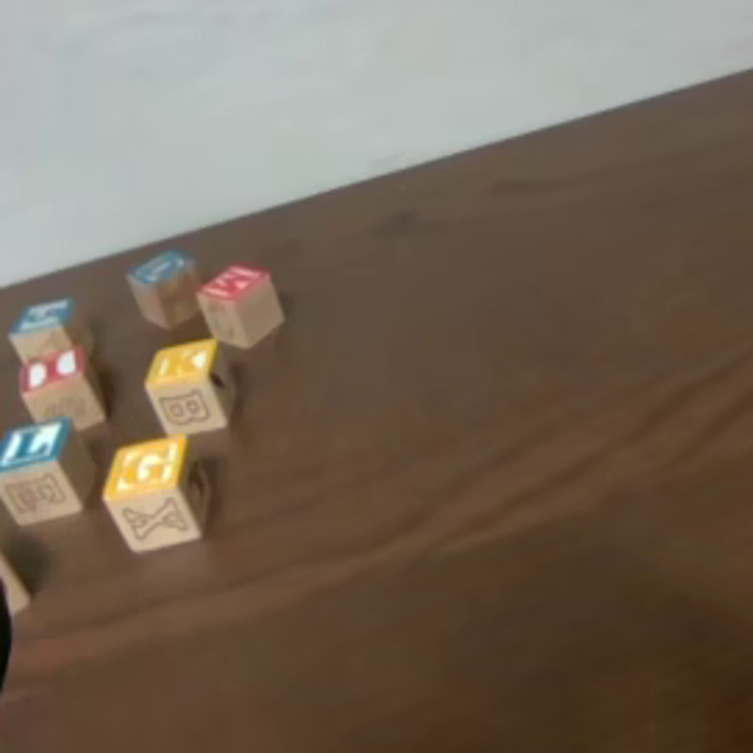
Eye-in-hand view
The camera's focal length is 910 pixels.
1. What does the cube at 156,487 measure across? Answer in millimeters. No need to be exact.
38 millimetres
